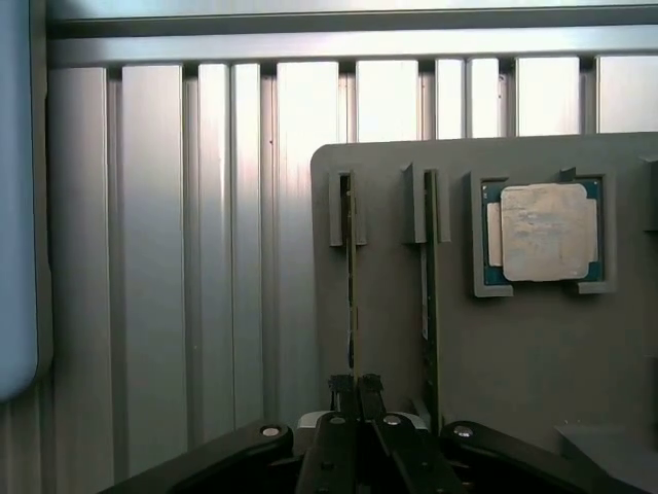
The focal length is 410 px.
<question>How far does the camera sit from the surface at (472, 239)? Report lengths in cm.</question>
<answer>About 18.5 centimeters from the camera.</answer>
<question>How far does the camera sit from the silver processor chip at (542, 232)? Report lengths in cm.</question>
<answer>About 18.0 centimeters from the camera.</answer>
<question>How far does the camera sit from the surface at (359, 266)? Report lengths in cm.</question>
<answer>About 19.7 centimeters from the camera.</answer>
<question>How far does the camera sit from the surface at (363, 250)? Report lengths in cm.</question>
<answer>About 19.7 centimeters from the camera.</answer>
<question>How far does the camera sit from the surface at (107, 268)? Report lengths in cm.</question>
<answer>About 20.7 centimeters from the camera.</answer>
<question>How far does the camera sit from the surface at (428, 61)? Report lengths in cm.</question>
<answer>About 20.5 centimeters from the camera.</answer>
